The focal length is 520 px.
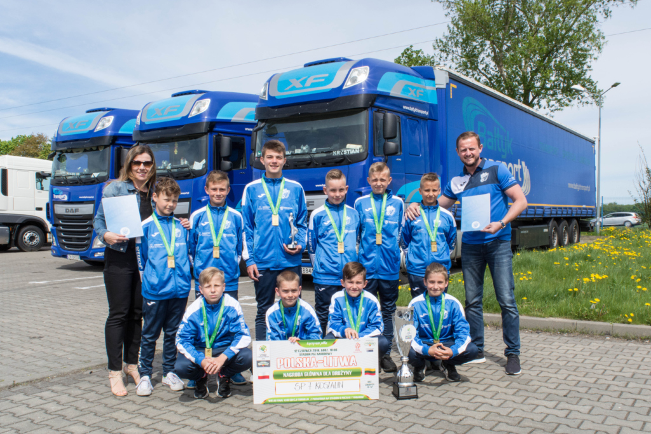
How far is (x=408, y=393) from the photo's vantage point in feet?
12.7

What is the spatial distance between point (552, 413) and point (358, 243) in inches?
85.2

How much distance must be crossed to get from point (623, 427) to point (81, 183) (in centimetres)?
1155

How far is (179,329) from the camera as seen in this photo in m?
3.98

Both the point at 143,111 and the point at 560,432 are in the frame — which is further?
the point at 143,111

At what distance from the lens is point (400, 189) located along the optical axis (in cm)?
809

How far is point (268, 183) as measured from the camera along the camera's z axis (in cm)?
467

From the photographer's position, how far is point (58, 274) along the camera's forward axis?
1230 cm

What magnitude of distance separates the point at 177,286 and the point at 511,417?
263 cm

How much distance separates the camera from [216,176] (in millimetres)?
4473

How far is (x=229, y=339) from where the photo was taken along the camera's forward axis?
13.6 ft

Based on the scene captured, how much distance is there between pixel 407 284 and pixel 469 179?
4.17 metres

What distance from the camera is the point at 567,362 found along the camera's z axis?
477 cm

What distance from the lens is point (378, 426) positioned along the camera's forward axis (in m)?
3.36

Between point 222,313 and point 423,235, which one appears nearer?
point 222,313

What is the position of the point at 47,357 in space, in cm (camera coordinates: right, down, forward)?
(-278, 141, 519)

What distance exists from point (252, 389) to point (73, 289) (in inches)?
275

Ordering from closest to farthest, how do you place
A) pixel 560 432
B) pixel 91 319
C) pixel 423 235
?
1. pixel 560 432
2. pixel 423 235
3. pixel 91 319

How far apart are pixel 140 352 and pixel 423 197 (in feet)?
9.33

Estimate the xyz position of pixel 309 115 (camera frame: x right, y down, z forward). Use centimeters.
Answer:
(-26, -163, 839)

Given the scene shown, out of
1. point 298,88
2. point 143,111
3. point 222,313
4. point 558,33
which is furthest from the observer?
point 558,33

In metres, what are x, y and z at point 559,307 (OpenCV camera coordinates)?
(2.86, 1.11, 6.33)

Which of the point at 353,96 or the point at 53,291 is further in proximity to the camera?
the point at 53,291
